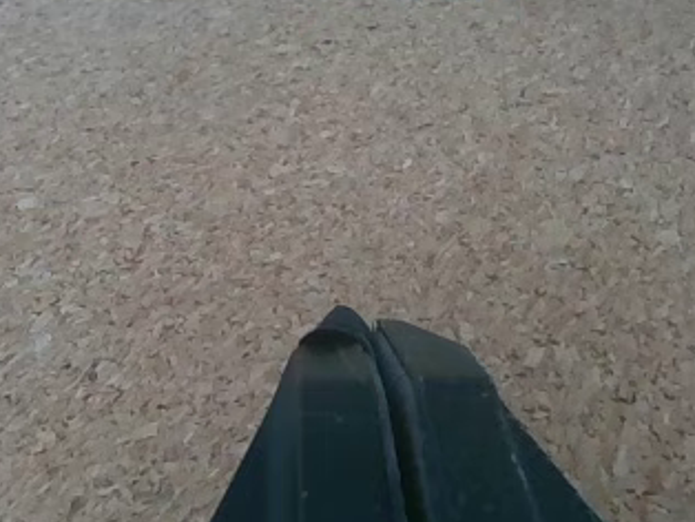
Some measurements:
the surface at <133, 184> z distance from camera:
14.9 cm
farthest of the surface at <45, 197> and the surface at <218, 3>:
the surface at <218, 3>
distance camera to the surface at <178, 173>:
15.0 cm
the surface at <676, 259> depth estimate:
12.7 cm
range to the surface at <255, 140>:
15.5 cm
